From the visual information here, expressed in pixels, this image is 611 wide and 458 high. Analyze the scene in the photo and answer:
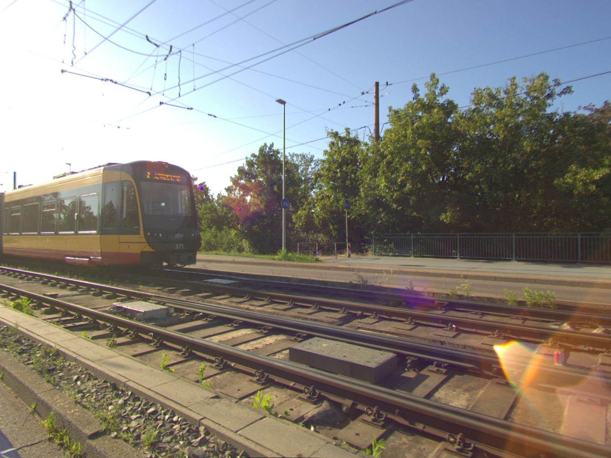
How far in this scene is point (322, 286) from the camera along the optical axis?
32.4 ft

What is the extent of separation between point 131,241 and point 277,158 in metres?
25.1

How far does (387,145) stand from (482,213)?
6.07 meters

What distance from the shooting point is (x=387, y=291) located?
8.87 m

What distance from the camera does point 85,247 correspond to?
12.0 m

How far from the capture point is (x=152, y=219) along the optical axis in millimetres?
10241

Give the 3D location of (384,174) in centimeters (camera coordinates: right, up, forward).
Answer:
(418, 281, 2074)

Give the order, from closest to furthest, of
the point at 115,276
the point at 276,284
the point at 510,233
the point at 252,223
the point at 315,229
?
the point at 276,284 < the point at 115,276 < the point at 510,233 < the point at 315,229 < the point at 252,223

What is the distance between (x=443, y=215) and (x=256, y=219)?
15820mm

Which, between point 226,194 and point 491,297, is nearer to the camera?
point 491,297

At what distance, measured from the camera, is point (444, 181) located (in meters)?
24.5

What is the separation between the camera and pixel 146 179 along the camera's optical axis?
33.7 feet

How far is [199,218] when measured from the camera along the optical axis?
11.1 m

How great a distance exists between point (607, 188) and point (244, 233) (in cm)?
2370

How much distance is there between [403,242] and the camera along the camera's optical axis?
2265 cm

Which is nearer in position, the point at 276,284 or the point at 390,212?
the point at 276,284

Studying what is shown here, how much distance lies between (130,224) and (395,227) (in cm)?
1614

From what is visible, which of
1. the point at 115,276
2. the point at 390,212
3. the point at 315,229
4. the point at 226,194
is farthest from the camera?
the point at 226,194

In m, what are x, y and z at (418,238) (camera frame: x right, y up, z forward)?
(6.43, -0.54, 22.37)

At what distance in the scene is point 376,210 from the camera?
2206 cm

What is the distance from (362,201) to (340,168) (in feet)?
14.8

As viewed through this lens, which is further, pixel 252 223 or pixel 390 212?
pixel 252 223

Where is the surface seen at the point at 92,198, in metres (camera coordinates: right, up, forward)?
(-6.96, 0.96, 11.98)
